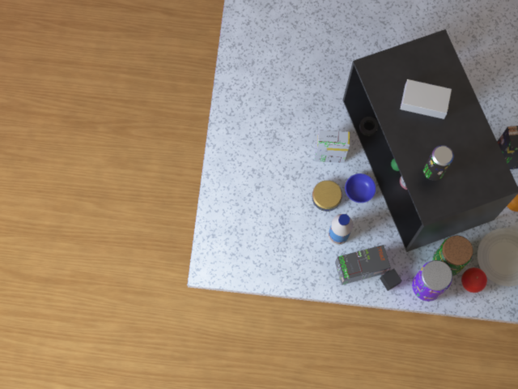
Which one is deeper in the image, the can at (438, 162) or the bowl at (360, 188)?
the bowl
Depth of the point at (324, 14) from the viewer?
3.15 m
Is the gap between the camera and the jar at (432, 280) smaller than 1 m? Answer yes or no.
no
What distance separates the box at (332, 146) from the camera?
2.88 m
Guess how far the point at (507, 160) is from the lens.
2.93 m
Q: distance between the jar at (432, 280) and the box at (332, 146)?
0.46 m
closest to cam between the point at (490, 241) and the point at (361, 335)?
the point at (490, 241)
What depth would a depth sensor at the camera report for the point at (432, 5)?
3.16 m
